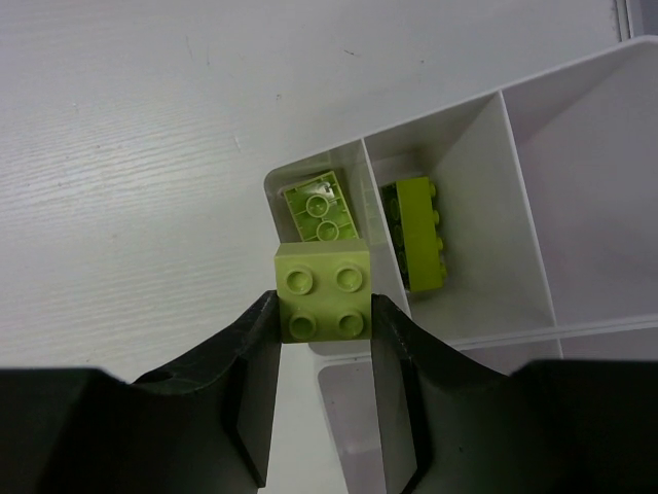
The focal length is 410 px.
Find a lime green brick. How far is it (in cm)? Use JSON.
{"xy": [323, 277], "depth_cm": 13.4}
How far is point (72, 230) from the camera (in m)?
0.248
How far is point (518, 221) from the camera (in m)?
0.158
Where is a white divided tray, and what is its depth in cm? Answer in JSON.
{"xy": [542, 164], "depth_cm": 20.6}
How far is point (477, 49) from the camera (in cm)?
25.6
